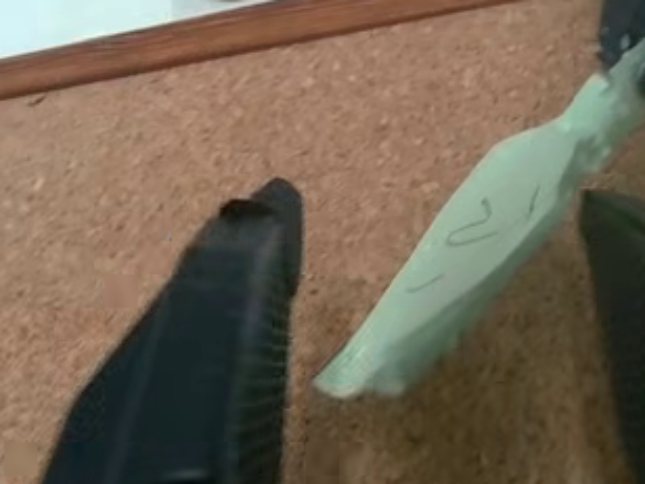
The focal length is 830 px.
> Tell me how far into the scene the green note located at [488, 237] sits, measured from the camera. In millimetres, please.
106 millimetres
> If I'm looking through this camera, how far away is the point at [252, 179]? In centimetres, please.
17.6 centimetres
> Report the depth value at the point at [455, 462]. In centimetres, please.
12.0 centimetres
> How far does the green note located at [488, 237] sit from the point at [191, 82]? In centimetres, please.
12.2 centimetres
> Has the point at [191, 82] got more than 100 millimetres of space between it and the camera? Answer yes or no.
Yes
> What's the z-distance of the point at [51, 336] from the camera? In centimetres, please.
16.8 centimetres
